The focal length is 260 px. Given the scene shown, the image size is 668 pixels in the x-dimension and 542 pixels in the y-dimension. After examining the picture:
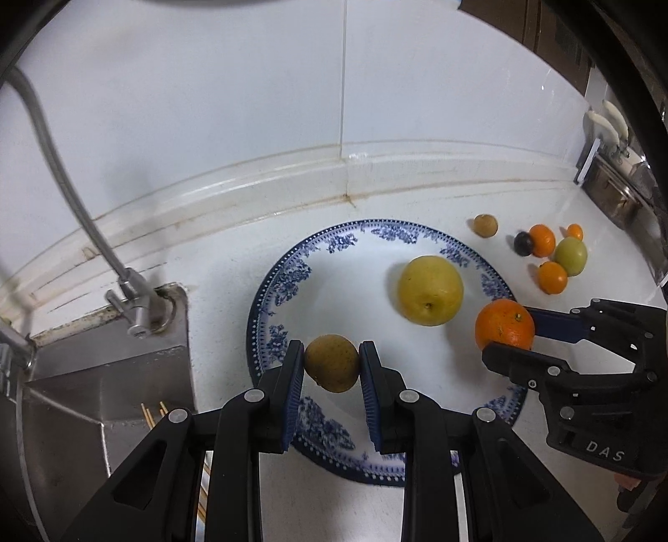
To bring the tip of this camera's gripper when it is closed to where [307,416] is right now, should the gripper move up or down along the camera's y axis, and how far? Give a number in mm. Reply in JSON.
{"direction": "down", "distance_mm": 44}

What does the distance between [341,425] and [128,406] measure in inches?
7.21

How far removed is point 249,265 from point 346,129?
0.17m

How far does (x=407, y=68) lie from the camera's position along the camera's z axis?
0.597 ft

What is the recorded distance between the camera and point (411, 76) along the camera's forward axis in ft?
0.62

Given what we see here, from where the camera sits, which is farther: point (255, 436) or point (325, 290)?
point (325, 290)

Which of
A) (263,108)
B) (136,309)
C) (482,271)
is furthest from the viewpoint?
(482,271)

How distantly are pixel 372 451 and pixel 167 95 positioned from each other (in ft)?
0.98

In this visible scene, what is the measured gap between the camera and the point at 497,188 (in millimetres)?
326

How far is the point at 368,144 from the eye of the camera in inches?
9.77

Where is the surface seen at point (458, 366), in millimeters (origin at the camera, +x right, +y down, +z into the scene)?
(90, 59, 159)

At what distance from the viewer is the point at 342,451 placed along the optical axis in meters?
0.12

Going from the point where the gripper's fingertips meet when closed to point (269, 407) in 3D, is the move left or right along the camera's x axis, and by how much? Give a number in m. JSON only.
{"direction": "left", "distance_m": 0.020}

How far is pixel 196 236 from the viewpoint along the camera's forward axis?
0.792 ft

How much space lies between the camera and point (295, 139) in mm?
219

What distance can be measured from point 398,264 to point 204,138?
208mm

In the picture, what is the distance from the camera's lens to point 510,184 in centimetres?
34.2

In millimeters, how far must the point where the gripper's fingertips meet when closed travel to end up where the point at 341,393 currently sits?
41

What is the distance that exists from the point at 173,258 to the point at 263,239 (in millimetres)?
98

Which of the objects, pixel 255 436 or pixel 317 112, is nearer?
pixel 255 436

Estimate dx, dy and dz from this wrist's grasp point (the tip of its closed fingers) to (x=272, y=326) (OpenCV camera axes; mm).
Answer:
(-40, -5, 41)

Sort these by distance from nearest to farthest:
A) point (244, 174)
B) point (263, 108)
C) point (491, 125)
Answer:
1. point (263, 108)
2. point (244, 174)
3. point (491, 125)

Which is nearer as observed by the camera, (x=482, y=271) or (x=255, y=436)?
(x=255, y=436)

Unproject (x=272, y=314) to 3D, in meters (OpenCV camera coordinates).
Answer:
(-0.042, 0.022, 0.177)

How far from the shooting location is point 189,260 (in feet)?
0.74

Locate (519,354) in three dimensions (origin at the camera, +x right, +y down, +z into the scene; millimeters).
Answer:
(97, 36, 102)

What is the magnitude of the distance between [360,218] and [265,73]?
17.3 centimetres
